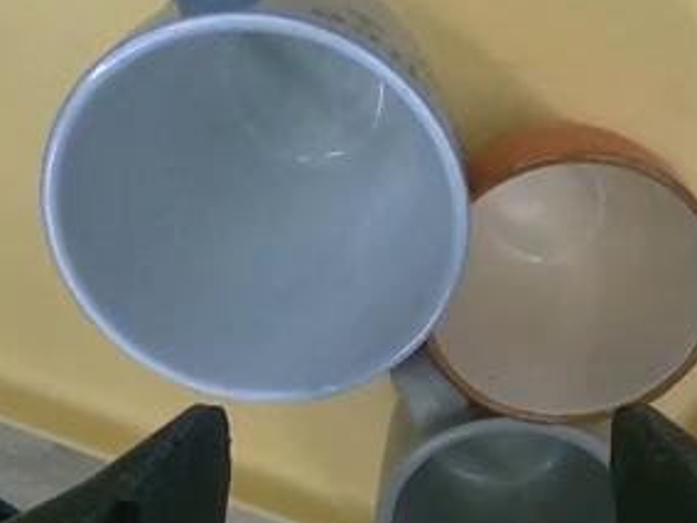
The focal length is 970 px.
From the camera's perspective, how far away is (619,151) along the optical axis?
7.40 inches

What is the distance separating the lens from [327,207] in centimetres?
21.8

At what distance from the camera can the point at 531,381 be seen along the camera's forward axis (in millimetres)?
214

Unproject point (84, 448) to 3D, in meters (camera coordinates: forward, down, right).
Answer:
(0.279, 0.053, -0.075)

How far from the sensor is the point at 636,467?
12.8cm

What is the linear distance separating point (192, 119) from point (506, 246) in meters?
0.087

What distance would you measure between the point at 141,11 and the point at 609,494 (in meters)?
0.166

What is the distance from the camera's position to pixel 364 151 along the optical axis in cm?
22.9

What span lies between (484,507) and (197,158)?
13.3cm

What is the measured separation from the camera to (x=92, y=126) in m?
0.158

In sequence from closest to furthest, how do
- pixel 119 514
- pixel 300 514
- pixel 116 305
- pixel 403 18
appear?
pixel 119 514
pixel 116 305
pixel 403 18
pixel 300 514

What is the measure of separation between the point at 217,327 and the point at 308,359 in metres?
0.019

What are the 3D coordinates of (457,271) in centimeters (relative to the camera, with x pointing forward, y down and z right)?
(15.8, 0.2, 1.8)

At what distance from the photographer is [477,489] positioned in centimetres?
27.4

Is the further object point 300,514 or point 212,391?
point 300,514

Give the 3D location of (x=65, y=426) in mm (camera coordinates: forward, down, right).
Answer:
(282, 48, -81)

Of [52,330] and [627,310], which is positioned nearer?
[627,310]

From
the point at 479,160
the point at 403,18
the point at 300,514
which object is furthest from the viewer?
the point at 300,514

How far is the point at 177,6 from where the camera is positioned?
155 millimetres

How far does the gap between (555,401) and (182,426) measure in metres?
0.106

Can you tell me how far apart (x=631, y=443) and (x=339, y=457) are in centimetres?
16.6

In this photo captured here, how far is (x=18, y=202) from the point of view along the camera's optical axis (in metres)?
0.257

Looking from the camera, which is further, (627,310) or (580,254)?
(580,254)
